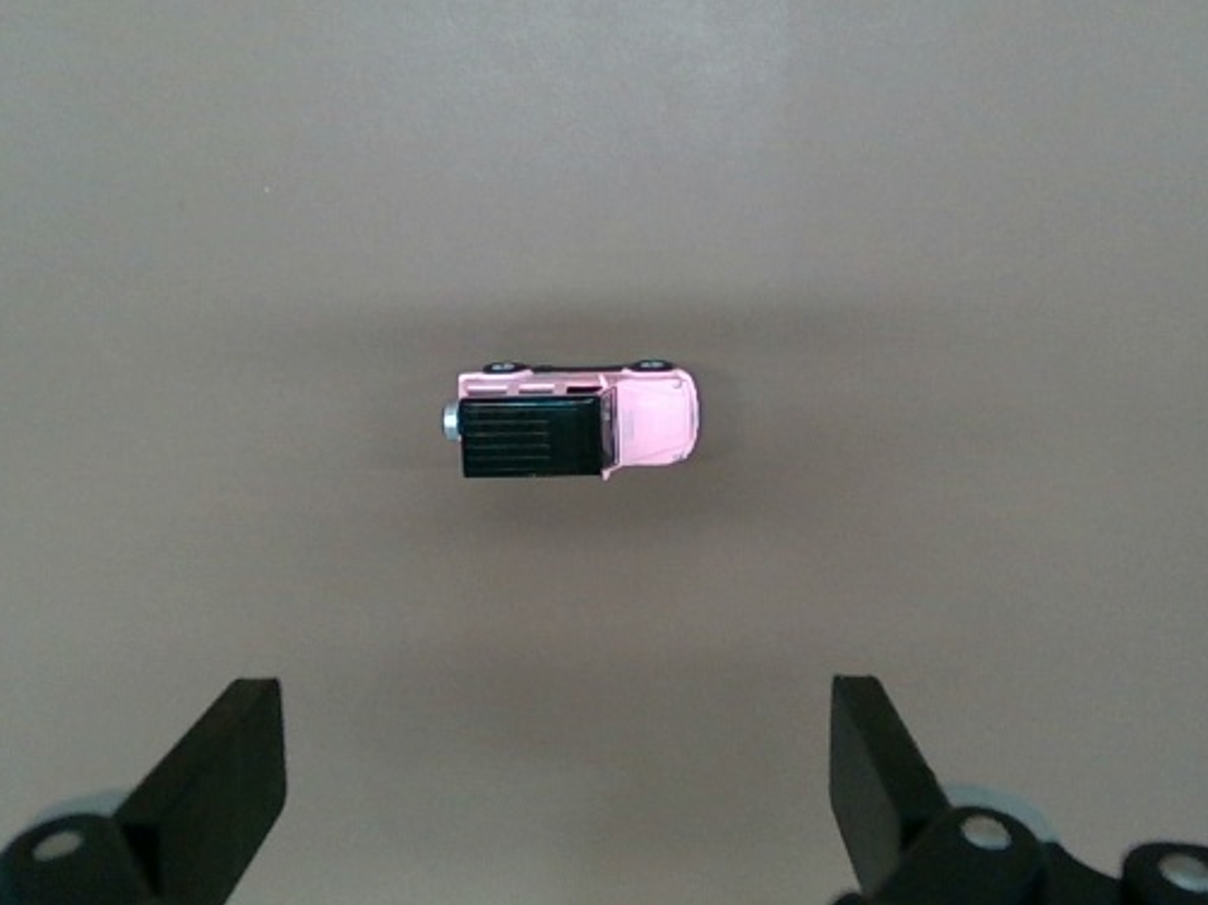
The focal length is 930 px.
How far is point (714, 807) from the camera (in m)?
0.567
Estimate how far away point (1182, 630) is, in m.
0.540
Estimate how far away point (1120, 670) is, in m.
0.546
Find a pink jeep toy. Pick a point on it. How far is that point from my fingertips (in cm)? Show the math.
Where the fingertips would meet: pixel (559, 695), depth ≈ 16.4 cm
Pink jeep toy: pixel (522, 418), depth ≈ 45.9 cm
Forward = object depth - fingertip depth = 45.9 - 16.4 = 29.5 cm
Right of the fingertips ≈ -3.6 cm
Down from the fingertips ≈ -2.5 cm
Straight-line distance = sqrt(forward^2 + right^2 + down^2) = sqrt(29.5^2 + (-3.6)^2 + (-2.5)^2) = 29.8 cm
